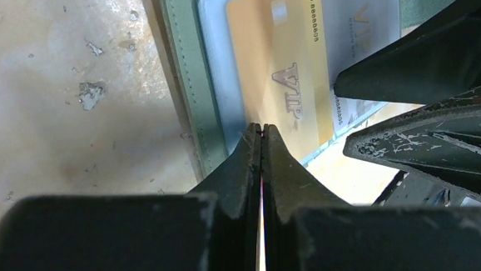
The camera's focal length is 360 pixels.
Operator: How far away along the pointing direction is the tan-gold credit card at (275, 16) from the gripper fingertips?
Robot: around 3.6 cm
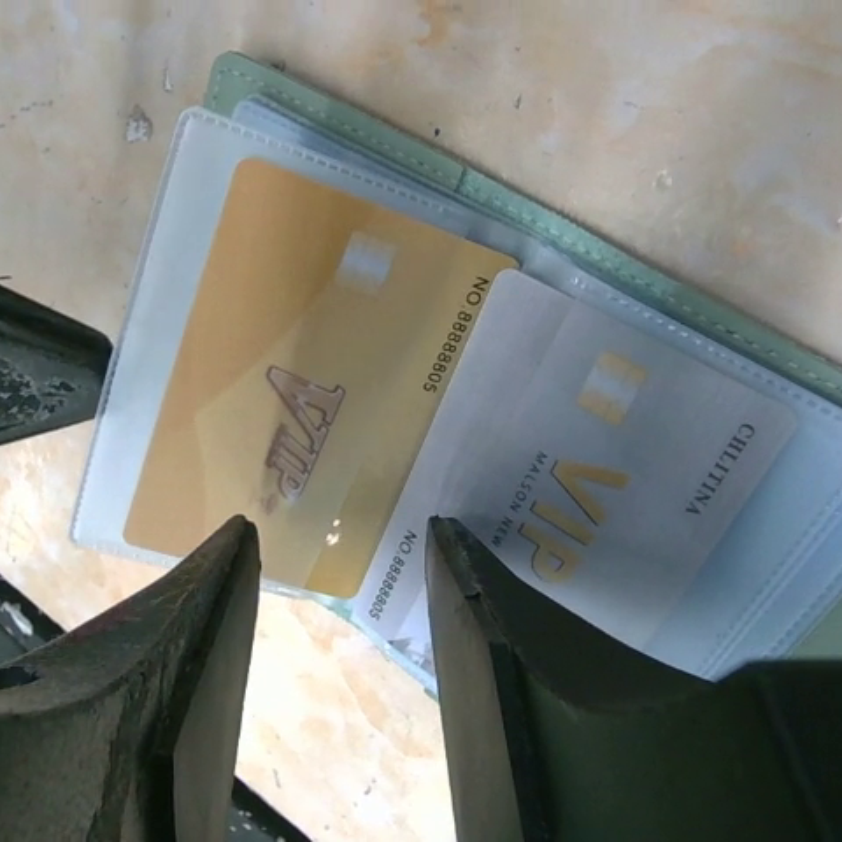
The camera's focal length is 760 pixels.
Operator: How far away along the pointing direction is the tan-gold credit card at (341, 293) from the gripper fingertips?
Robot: around 3.1 cm
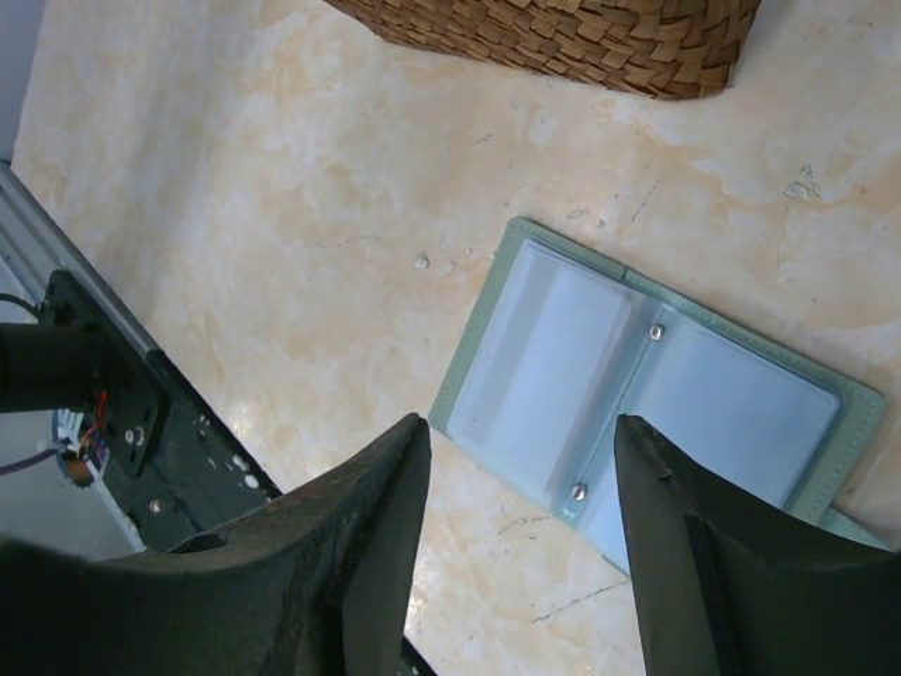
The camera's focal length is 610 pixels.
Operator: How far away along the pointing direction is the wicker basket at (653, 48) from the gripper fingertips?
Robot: around 11.1 cm
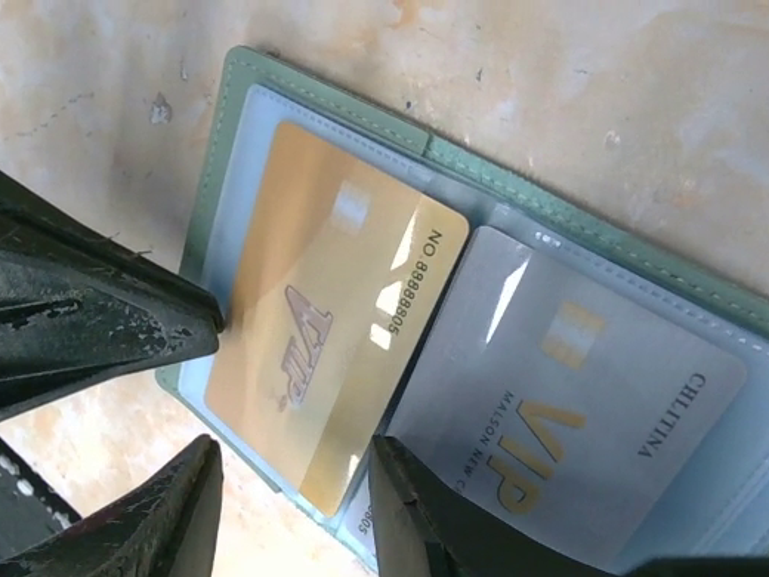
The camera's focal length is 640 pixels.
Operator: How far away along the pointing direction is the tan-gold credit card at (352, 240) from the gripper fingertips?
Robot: around 3.2 cm
